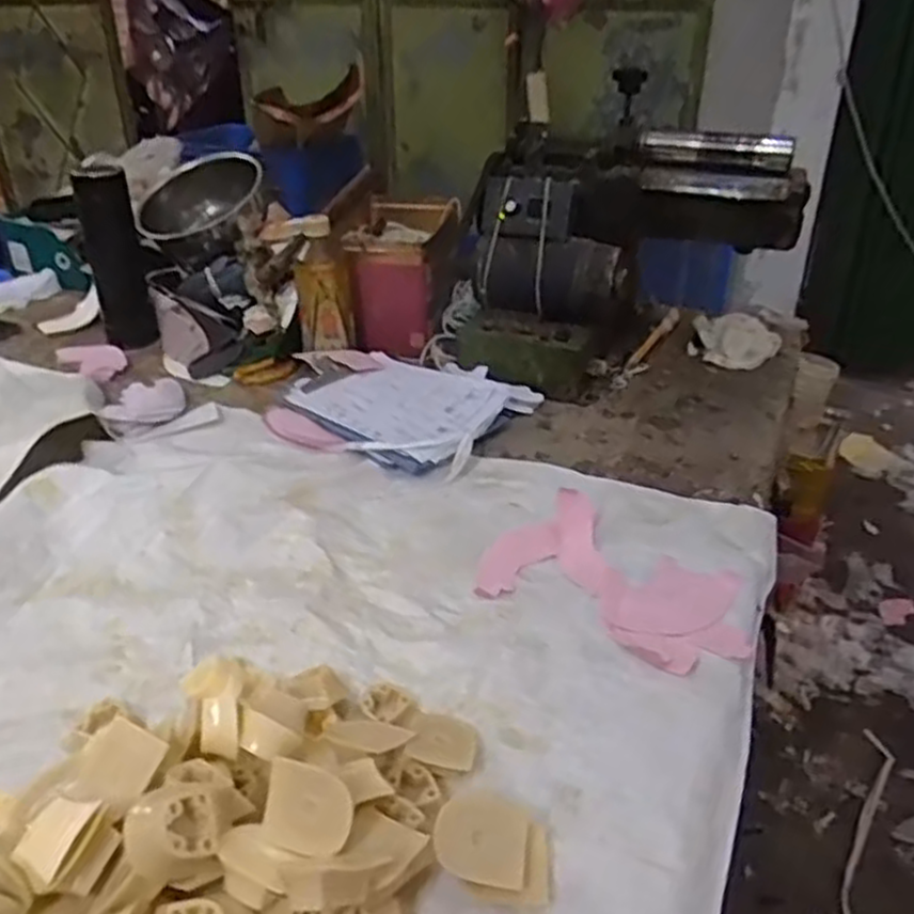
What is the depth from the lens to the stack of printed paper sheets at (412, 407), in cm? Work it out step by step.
Opposite edges: (293, 384), (530, 414)
Physical size across the line of sight ≈ 26.3 cm
Apparent size = sqrt((530 - 293)^2 + (414 - 384)^2) = 239 px
Focal length ≈ 820 px
Distance = focal length * physical size / apparent size = 820 * 26.3 / 239 = 90.2 cm
